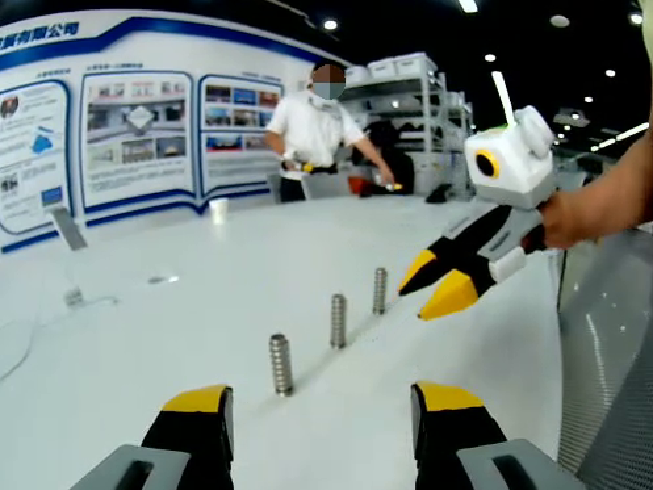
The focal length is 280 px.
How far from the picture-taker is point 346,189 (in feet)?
5.42

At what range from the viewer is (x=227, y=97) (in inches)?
85.40

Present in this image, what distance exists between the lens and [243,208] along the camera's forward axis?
257.3 centimetres

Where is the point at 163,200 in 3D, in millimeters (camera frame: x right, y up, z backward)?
(-1294, 370, -1934)

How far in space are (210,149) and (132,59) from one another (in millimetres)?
1108

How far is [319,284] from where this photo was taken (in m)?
0.43

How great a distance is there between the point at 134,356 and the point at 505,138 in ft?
1.35

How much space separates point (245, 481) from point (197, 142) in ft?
7.95

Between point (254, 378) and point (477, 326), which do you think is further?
point (477, 326)

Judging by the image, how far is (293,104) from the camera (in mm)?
1464

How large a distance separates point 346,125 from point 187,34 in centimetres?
170.0

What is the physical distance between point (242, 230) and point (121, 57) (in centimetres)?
198.7

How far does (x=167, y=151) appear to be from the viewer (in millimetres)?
1876

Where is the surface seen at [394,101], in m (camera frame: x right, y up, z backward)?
(0.828, 1.723, -2.966)

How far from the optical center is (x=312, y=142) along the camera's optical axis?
1.53 meters

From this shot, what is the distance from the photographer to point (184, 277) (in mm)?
456

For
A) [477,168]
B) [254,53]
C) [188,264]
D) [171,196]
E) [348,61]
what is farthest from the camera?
[348,61]

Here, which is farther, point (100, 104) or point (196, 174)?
point (196, 174)

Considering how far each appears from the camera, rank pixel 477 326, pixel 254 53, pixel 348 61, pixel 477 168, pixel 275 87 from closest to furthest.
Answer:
pixel 477 168, pixel 477 326, pixel 254 53, pixel 275 87, pixel 348 61

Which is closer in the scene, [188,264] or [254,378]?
[254,378]

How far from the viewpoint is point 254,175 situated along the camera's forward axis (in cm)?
258.8

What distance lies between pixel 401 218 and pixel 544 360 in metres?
0.78

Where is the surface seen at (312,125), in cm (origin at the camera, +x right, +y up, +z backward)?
(-7.9, 69.1, -150.3)
